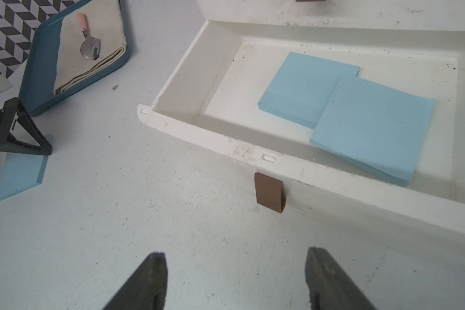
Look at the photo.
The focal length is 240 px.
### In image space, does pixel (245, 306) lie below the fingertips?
Yes.

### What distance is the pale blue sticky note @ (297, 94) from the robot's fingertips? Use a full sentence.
The gap from the gripper tips to the pale blue sticky note @ (297, 94) is around 180 mm.

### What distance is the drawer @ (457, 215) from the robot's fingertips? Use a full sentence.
The gap from the gripper tips to the drawer @ (457, 215) is around 112 mm.

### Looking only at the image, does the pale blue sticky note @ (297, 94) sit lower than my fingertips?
No.

